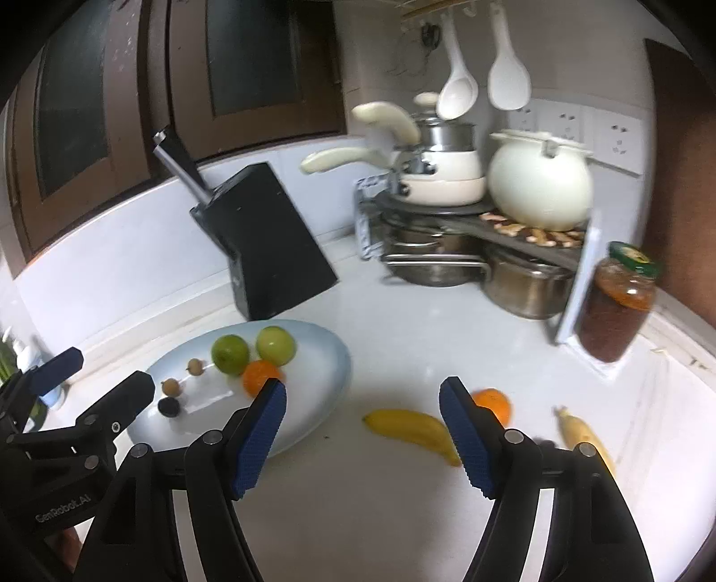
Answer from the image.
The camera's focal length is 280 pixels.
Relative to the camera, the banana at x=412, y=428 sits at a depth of 227 millimeters.
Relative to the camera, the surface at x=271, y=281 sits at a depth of 398 millimeters.
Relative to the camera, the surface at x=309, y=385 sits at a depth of 302 millimeters.
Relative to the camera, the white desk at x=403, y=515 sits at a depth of 178 millimeters.
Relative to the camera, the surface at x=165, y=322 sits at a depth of 409 millimeters.
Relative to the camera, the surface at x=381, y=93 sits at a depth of 440 millimeters.
